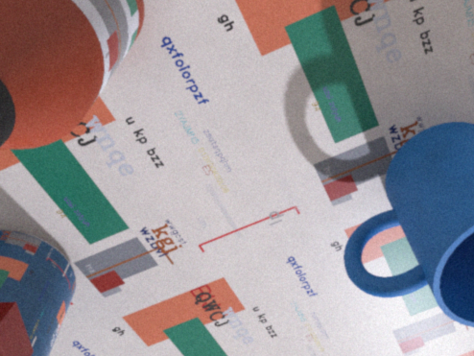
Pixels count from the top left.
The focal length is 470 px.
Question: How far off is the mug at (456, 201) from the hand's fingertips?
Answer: 14.0 cm in a straight line.

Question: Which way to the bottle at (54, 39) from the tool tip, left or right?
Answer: Left.

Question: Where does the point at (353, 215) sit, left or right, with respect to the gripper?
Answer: I'm going with right.

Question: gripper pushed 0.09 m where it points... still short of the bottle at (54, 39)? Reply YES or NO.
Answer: NO.

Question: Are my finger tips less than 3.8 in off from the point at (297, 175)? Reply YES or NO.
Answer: NO.

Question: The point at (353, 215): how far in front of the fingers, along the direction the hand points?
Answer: Close to 16.8 cm.

